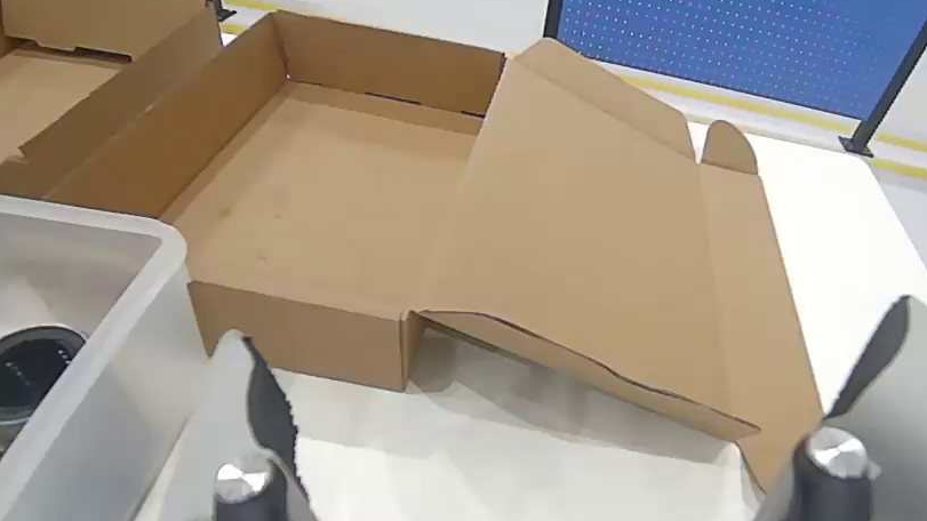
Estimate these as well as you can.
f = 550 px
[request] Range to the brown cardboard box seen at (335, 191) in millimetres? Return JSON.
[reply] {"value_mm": 419}
